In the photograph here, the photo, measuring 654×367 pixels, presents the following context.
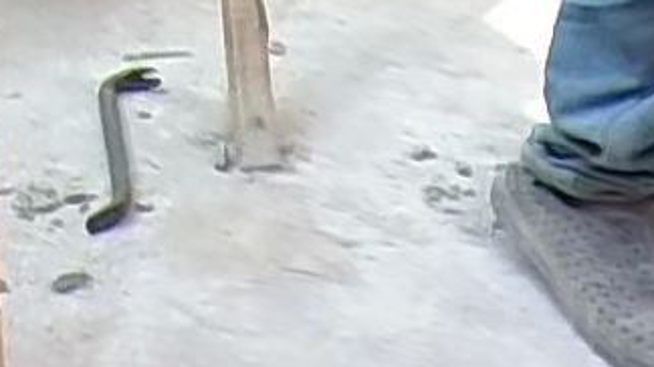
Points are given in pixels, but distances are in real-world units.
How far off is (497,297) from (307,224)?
171 millimetres

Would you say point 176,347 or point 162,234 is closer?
point 176,347

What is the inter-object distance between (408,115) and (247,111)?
0.608 ft

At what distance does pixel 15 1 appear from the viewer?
1277 millimetres

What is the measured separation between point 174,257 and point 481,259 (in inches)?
9.64

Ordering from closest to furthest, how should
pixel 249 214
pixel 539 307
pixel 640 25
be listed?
pixel 640 25 → pixel 539 307 → pixel 249 214

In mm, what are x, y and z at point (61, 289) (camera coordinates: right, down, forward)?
(-198, 79, 884)

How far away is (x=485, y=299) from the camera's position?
2.979 ft

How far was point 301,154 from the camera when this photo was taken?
109.7 centimetres

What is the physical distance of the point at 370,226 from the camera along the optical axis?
991mm

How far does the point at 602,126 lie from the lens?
0.821 meters

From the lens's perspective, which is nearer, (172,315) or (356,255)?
(172,315)

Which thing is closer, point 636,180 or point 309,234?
point 636,180

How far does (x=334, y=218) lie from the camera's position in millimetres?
997

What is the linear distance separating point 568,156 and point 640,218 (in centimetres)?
6.9

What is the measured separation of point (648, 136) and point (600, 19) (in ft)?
0.295

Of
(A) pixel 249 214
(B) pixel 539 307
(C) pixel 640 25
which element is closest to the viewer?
(C) pixel 640 25

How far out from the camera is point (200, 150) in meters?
1.090

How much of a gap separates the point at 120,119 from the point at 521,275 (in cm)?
42.2

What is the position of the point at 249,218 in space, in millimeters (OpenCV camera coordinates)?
(-64, 29, 978)

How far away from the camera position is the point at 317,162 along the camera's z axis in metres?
1.092

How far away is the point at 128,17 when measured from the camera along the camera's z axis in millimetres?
1356

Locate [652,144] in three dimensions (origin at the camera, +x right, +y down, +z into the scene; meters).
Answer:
(0.225, -0.027, 0.818)
